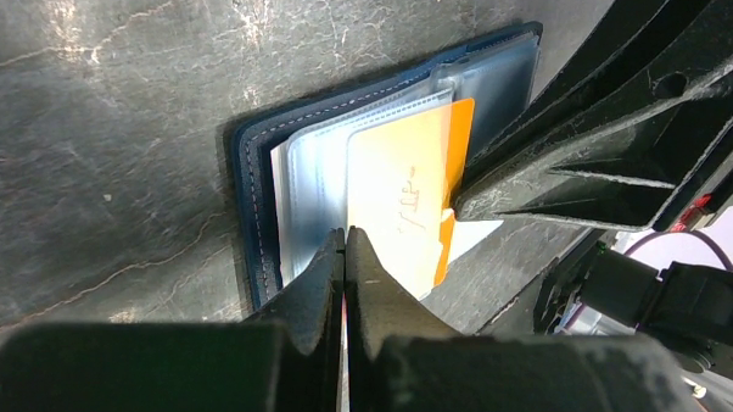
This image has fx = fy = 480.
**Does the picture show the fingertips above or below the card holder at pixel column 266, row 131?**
below

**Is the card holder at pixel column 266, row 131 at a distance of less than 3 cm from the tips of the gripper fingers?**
no

